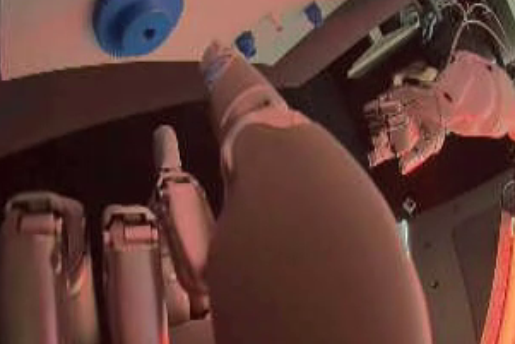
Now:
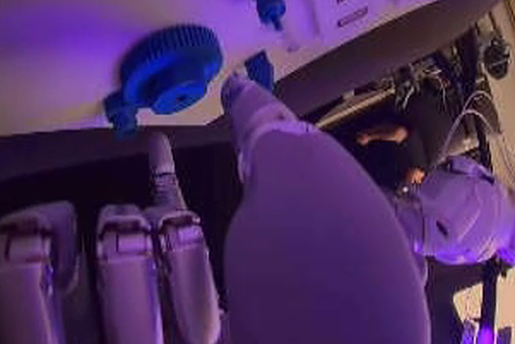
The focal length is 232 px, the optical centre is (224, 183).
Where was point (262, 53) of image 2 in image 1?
[315, 2]
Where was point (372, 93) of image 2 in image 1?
[399, 29]
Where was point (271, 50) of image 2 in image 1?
[319, 0]
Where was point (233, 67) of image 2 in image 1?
[299, 13]
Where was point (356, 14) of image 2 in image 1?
out of view
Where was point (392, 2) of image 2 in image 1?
out of view
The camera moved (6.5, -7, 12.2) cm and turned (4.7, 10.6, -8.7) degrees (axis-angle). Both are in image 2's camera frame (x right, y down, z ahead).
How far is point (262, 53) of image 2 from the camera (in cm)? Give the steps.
Match in image 1: (315, 2)
Lens distortion: too large to triangulate
Depth by eye ≈ 16.6 cm
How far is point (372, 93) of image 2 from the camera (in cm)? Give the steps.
Match in image 1: (399, 29)
Lens distortion: too large to triangulate
Depth by eye ≈ 124.2 cm
